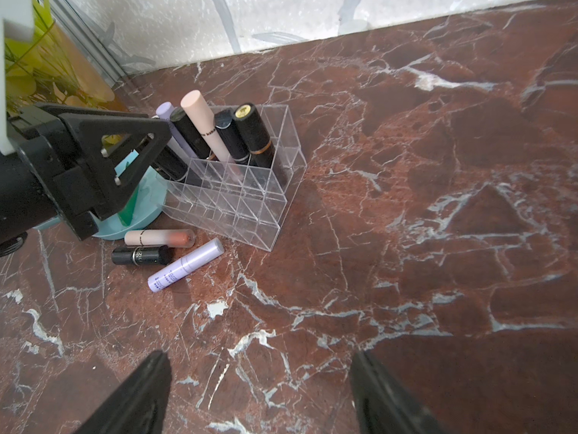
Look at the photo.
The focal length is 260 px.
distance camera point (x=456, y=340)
About 173mm.
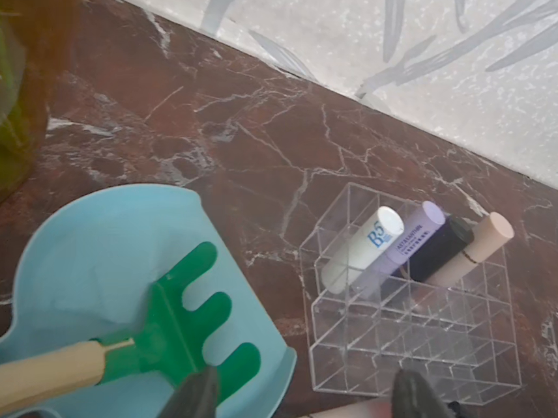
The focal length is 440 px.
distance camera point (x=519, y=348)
About 393mm.
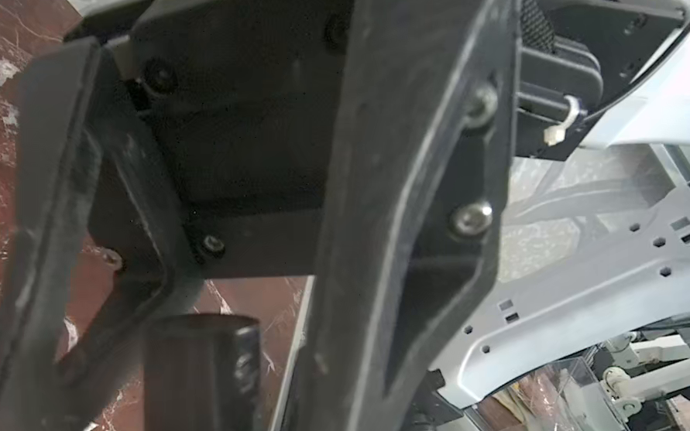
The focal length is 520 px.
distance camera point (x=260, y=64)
About 110mm.
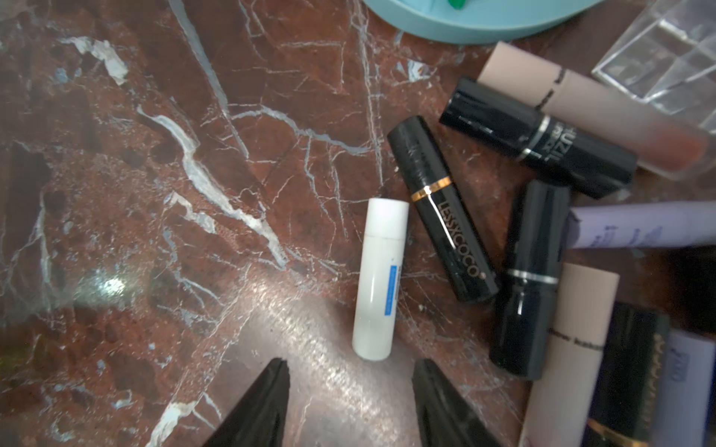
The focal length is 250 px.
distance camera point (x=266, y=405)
About 74mm.
